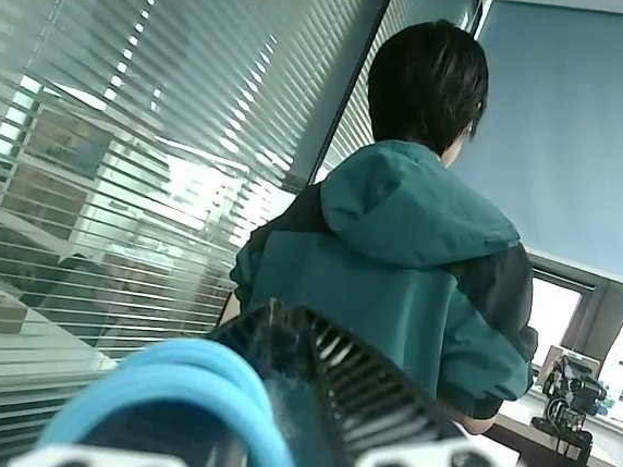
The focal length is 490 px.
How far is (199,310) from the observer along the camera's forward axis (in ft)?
3.922

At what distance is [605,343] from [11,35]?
7.652ft

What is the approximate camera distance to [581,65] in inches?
81.79

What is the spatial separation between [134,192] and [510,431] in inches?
48.50

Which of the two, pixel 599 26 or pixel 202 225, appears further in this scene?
pixel 599 26

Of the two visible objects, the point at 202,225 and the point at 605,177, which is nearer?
the point at 202,225

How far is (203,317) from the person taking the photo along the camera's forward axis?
121.5 cm

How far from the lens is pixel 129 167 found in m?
0.905

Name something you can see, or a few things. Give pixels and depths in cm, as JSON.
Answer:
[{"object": "blue shade", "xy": [569, 143], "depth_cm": 205.7}]

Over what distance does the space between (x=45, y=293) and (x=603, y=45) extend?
2.254 m

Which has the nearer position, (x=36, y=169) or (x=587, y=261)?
(x=36, y=169)

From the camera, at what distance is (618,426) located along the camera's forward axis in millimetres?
1984

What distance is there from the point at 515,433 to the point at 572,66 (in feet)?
5.056

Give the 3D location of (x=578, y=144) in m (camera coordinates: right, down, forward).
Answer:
(1.112, -0.371, 2.045)

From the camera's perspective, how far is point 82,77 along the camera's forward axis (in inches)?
30.96

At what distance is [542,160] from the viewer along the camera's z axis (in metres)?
2.087

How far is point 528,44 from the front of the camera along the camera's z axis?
2.164 metres

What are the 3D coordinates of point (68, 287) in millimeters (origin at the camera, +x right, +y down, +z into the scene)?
(-421, 94, 858)
